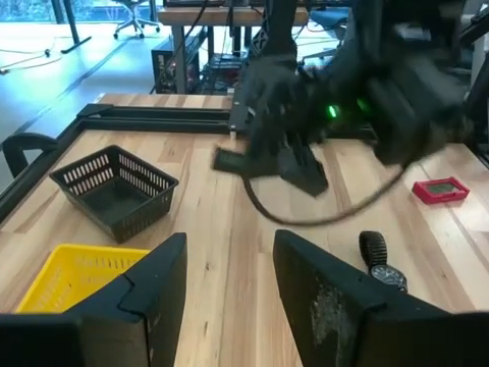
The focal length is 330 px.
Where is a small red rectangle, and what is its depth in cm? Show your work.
Location: (431, 198)
Endpoints: (415, 194), (464, 187)
Size in pixels = √((464 − 415)² + (194 − 187)²) = 49 px
Real size ≈ 6.6 cm
Distance from the camera = focal length × real size ÷ size in pixels = 330 × 6.6 ÷ 49 = 44.4 cm
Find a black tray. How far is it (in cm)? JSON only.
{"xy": [112, 184], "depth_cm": 52.5}
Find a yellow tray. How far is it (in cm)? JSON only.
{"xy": [80, 269], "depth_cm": 35.6}
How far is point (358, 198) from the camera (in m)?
0.48
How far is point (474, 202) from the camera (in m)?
0.46
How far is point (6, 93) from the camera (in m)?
3.16
